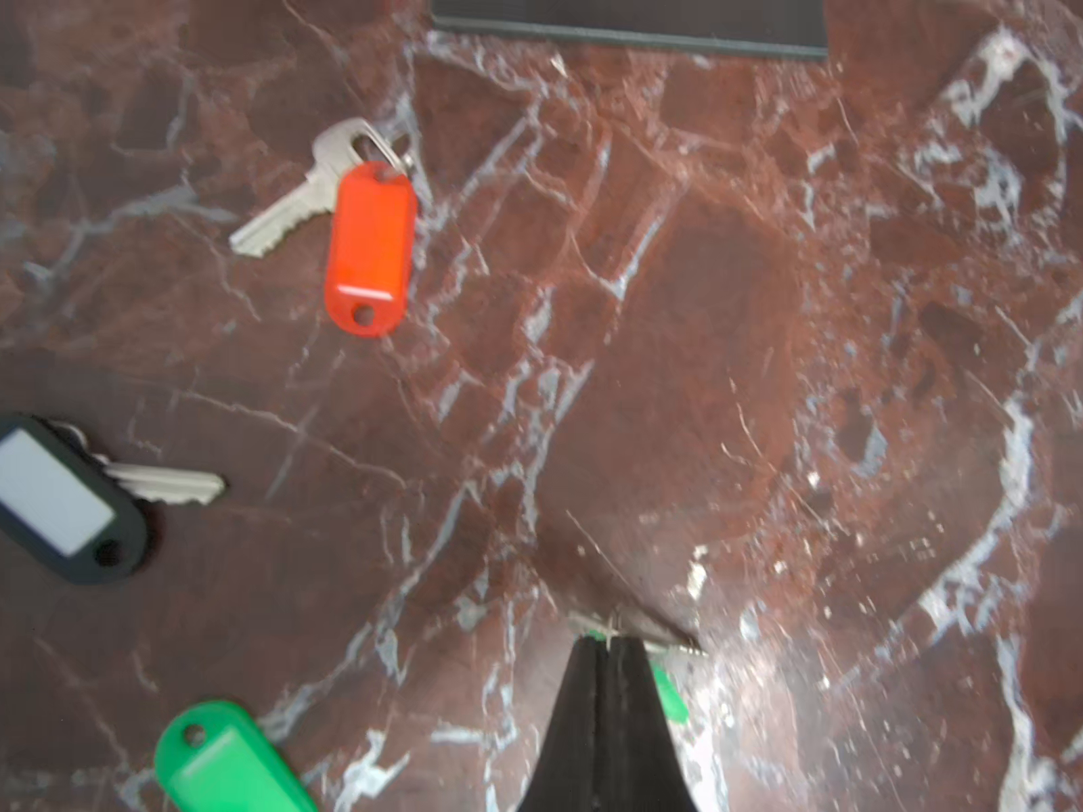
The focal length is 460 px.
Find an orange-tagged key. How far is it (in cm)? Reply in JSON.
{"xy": [369, 263], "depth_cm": 13.4}
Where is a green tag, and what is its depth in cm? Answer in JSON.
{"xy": [220, 771], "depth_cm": 11.7}
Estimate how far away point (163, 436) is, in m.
0.124
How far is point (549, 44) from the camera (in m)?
0.156
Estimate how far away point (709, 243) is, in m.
0.159
